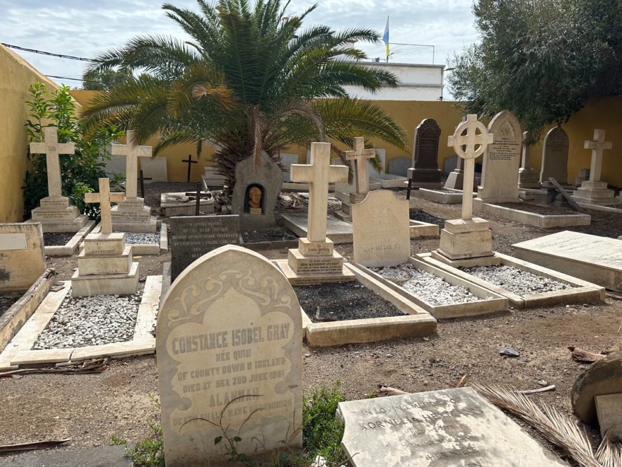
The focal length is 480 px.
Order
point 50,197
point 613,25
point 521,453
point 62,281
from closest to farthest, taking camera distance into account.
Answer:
point 521,453 < point 62,281 < point 50,197 < point 613,25

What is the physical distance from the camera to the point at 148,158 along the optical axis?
15752 mm

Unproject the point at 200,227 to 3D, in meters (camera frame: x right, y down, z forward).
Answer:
(-1.30, -0.08, 5.68)

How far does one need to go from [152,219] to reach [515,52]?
9.40 m

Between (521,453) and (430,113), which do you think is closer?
(521,453)

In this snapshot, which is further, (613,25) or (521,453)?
(613,25)

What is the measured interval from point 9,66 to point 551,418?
387 inches

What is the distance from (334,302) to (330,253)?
909mm

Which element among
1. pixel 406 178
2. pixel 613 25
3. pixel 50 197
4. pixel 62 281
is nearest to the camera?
pixel 62 281

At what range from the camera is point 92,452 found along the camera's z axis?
2.66 m

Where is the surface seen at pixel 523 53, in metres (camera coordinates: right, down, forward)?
(5.17, -4.38, 11.37)

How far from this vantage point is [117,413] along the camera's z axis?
10.3ft

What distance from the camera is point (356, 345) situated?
420cm

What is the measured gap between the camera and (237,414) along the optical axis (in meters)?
2.60

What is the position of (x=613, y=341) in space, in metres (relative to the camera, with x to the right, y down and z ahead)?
(2.71, 0.97, 4.21)

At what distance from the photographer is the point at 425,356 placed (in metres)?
4.01

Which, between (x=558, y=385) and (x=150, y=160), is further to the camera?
(x=150, y=160)

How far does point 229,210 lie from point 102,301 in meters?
4.70

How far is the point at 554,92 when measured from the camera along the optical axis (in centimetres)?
1170

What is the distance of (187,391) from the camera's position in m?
2.50

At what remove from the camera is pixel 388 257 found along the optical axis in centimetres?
657

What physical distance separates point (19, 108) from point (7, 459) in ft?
27.5

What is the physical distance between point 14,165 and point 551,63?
1136 centimetres
